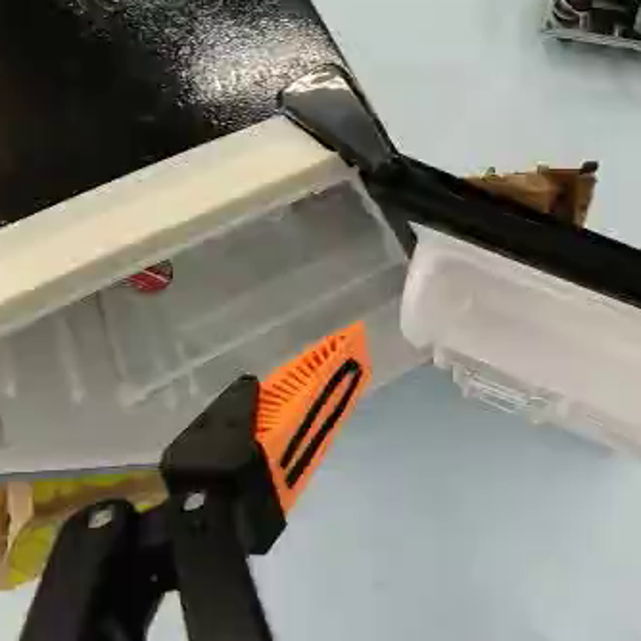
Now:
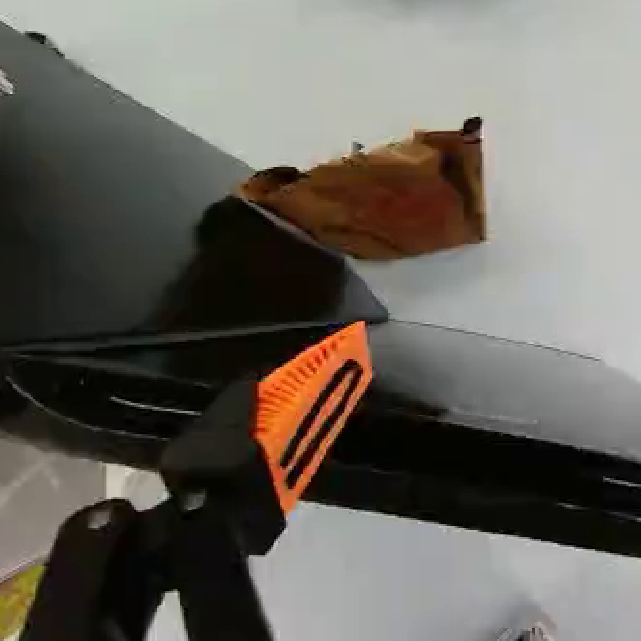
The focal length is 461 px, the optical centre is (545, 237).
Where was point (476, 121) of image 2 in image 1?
[594, 165]
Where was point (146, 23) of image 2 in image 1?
hidden
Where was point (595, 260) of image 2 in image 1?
out of view
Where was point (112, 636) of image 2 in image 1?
on the gripper
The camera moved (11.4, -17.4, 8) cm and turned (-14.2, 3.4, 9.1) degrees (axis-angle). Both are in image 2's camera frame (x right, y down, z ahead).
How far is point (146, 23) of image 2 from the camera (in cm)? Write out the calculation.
Same point in image 1: hidden, so can't triangulate
Depth ≈ 102.8 cm
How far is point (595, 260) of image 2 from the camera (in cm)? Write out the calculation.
Same point in image 1: out of view, so can't triangulate
Depth ≈ 106.1 cm
